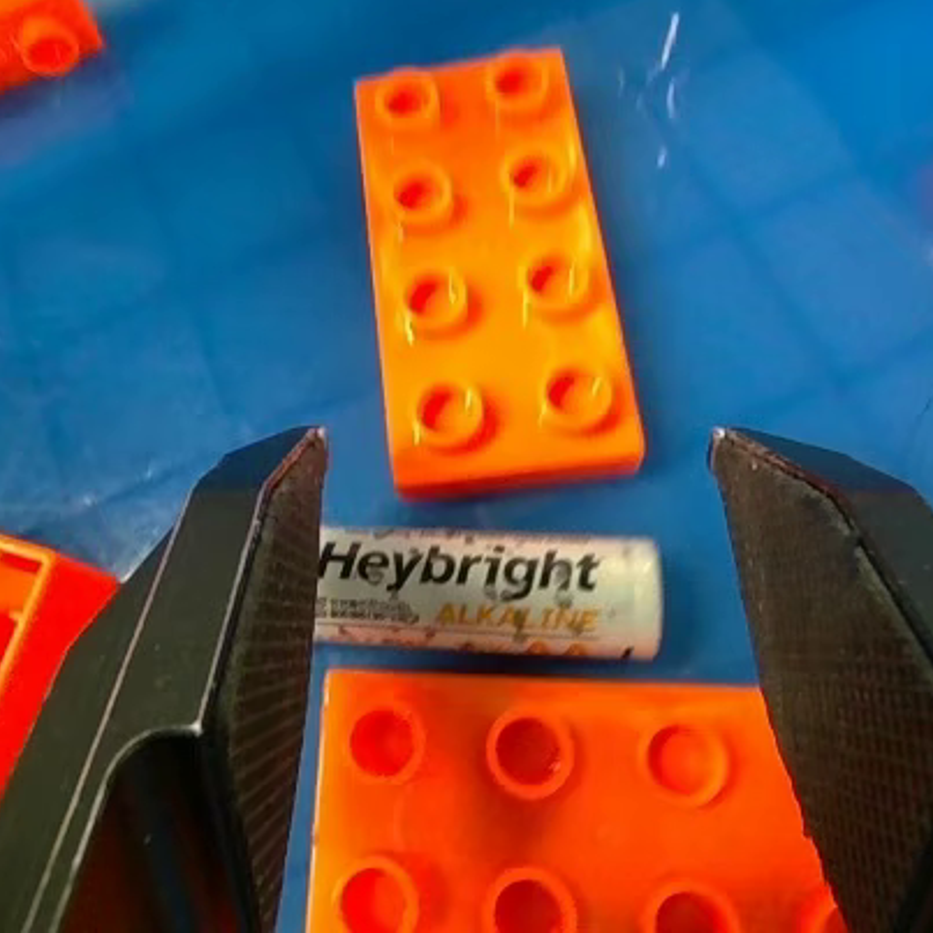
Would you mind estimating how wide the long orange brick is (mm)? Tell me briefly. Maybe 33 millimetres.
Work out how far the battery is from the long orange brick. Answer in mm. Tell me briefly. ~44 millimetres
